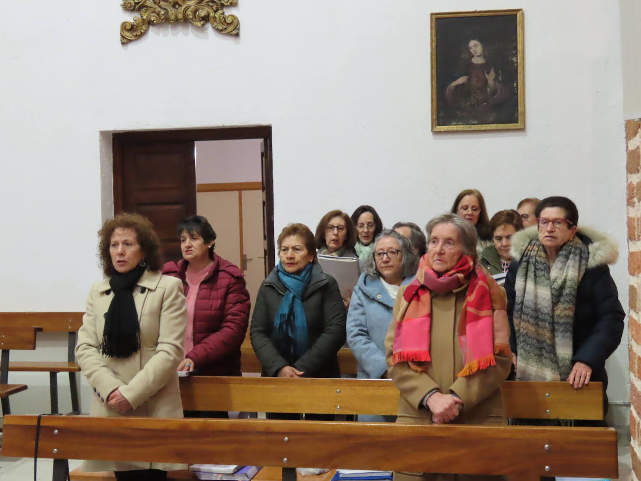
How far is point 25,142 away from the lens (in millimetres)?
5934

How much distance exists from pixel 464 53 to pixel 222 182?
479cm

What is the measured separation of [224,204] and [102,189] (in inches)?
144

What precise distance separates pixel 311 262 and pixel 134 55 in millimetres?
2982

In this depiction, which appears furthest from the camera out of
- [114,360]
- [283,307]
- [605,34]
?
[605,34]

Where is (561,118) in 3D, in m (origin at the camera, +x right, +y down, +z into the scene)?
(1.82, -0.92, 5.29)

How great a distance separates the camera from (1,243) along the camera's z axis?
598 cm

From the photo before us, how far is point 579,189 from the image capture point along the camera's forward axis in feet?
17.3

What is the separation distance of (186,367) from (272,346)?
17.9 inches

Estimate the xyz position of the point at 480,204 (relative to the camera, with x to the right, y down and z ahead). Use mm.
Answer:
(1031, -235, 4527)

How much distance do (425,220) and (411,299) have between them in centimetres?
289

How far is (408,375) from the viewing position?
256 cm

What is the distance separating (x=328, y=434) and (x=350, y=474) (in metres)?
0.72

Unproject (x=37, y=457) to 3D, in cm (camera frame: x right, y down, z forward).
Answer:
(-95, 73, 235)

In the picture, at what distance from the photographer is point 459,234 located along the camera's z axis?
2.64 m

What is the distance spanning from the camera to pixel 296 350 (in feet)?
11.9

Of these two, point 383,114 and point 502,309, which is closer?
point 502,309

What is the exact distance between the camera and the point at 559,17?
208 inches

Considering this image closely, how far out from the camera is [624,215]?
5223mm

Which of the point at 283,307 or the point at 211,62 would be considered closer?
the point at 283,307

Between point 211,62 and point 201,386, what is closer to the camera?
point 201,386

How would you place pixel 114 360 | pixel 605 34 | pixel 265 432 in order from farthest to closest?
pixel 605 34, pixel 114 360, pixel 265 432

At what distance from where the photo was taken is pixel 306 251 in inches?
146
